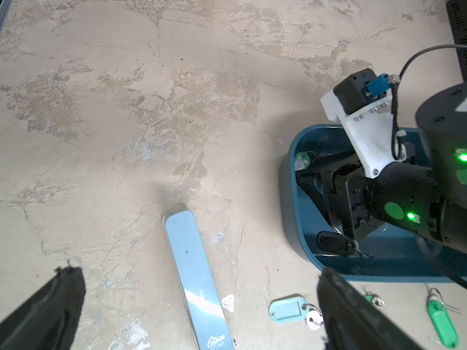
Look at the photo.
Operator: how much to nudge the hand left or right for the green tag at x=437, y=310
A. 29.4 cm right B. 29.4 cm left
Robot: A
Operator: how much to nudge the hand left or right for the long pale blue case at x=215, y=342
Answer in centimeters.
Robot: 1.4 cm right.
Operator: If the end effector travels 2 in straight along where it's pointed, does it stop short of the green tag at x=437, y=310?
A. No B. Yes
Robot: B
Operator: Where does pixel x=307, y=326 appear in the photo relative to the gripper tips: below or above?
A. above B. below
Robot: B
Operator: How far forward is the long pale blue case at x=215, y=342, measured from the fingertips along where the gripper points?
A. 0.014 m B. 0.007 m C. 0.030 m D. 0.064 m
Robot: D
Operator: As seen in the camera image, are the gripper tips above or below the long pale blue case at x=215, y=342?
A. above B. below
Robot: A
